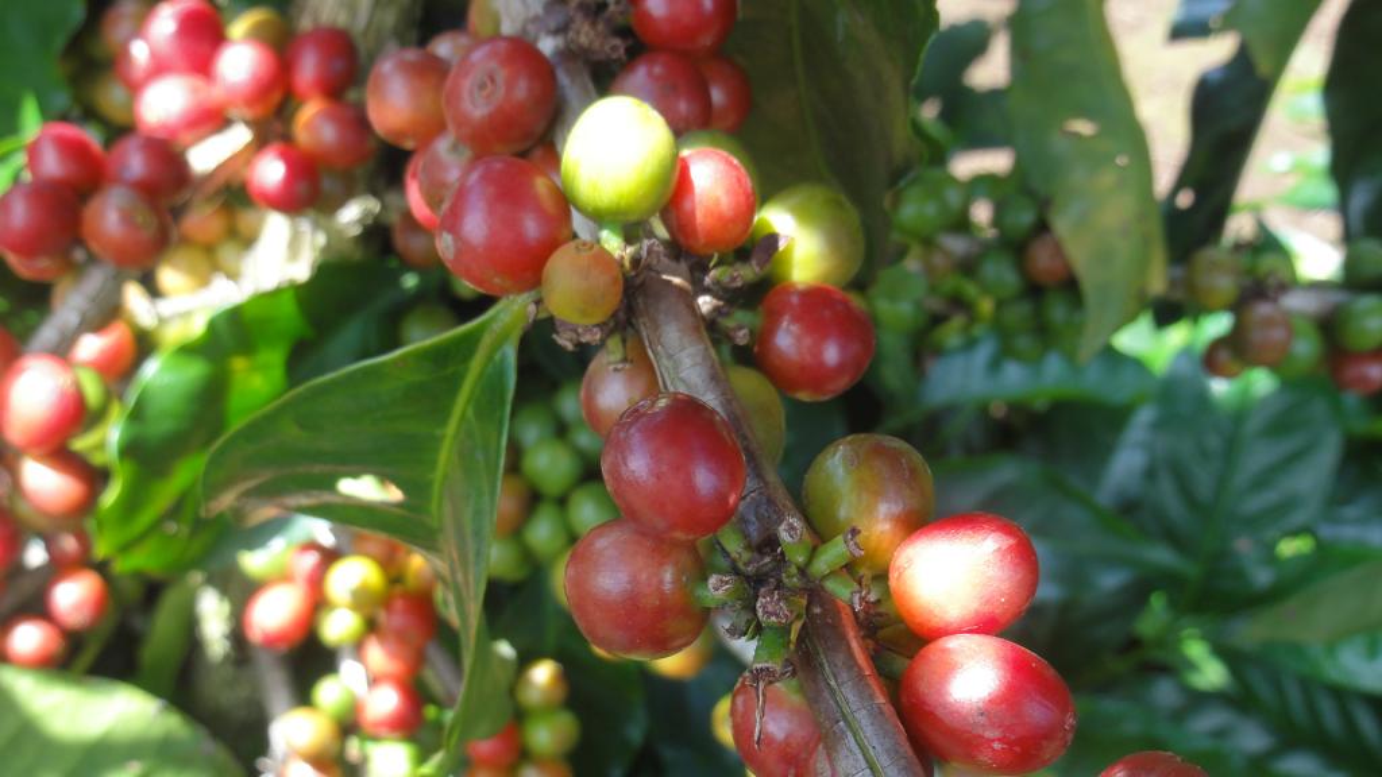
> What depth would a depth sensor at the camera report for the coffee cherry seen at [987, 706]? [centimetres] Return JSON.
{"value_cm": 12}
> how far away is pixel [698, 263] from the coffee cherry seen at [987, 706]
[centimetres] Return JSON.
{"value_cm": 6}
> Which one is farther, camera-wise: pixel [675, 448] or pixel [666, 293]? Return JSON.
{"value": "pixel [666, 293]"}
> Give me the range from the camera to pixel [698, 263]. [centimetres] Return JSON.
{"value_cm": 15}
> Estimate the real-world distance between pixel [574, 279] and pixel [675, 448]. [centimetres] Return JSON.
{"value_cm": 2}
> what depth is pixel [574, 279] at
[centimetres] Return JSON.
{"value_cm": 14}
